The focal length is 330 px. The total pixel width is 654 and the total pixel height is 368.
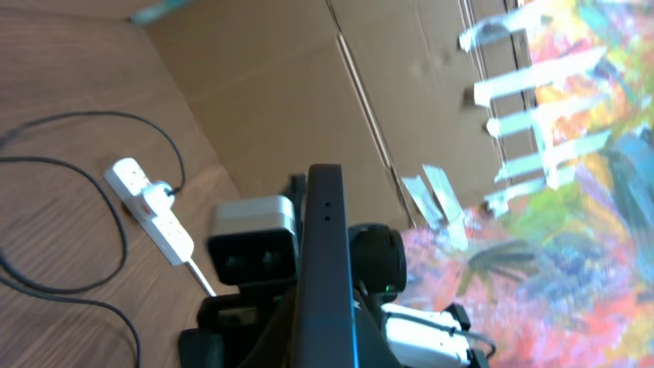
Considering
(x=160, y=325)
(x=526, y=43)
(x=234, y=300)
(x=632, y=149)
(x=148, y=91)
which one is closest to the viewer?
(x=234, y=300)

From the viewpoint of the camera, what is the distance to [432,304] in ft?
3.694

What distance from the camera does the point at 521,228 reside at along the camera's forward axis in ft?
3.338

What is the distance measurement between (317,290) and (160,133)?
0.762 meters

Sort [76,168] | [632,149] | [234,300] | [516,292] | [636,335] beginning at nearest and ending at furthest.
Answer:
[234,300] < [76,168] < [632,149] < [516,292] < [636,335]

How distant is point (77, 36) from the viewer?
23.26 inches

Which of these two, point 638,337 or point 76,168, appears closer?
point 76,168

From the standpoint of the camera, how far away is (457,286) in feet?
3.612

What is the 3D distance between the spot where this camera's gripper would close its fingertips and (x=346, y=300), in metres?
0.028

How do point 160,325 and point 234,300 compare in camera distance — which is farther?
point 160,325

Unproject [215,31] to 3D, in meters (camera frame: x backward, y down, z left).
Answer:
(-0.813, -0.378, 0.278)

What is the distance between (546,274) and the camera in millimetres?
1082

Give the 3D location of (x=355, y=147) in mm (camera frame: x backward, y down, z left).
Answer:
(-923, -102, -75)

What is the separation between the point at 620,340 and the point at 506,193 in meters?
0.801

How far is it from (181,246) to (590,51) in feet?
3.488

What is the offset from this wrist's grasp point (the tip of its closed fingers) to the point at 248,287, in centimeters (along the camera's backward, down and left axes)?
(-9.7, 2.6, 4.5)

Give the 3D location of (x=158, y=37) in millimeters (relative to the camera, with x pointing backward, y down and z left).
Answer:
(-820, -367, 421)

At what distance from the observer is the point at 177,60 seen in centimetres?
84.2

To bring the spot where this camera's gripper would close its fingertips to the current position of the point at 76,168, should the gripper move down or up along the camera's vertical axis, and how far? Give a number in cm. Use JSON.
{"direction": "up", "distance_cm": 5.8}

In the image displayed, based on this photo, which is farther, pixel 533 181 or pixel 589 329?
pixel 589 329

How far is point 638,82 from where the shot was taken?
863 millimetres

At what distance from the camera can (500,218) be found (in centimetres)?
100.3

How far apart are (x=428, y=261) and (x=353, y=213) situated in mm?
301

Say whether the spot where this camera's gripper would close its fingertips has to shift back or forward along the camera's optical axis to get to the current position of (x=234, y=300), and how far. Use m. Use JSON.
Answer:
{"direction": "forward", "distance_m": 0.104}

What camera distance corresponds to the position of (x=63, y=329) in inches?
15.44

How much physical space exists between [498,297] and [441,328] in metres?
0.883

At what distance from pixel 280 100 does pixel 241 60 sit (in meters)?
0.137
